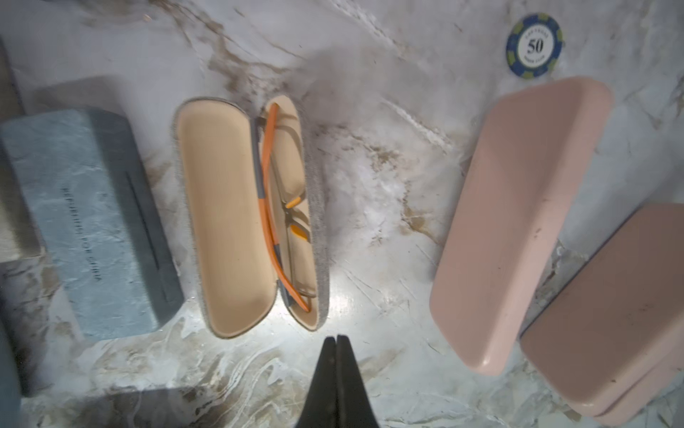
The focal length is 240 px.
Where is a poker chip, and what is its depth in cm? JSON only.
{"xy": [535, 45], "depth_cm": 18.1}
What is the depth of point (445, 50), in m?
0.183
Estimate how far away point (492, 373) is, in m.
0.142
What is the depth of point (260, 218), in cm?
19.0
